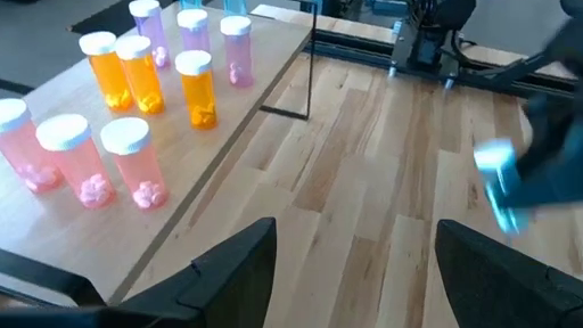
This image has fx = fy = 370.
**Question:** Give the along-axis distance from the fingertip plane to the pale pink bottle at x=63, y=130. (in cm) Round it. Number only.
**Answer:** 11

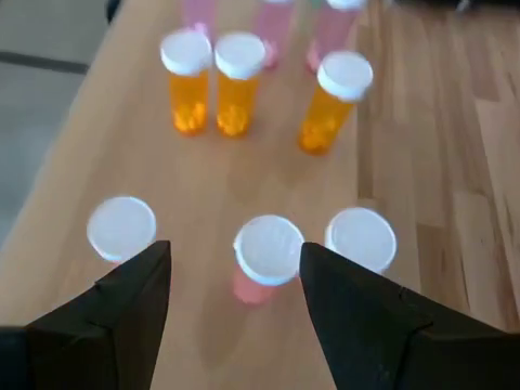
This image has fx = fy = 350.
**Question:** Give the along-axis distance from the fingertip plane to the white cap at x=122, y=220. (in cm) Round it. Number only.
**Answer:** 3

